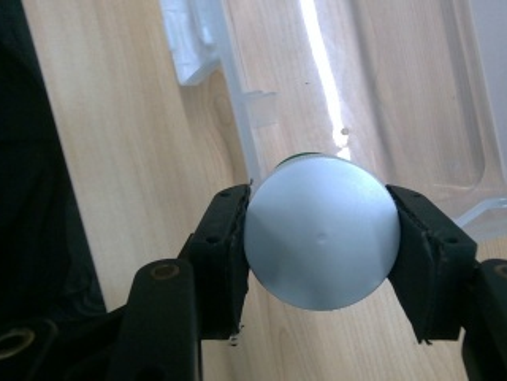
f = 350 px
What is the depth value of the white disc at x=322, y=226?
8.4 cm
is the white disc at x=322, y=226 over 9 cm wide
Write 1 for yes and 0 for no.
0
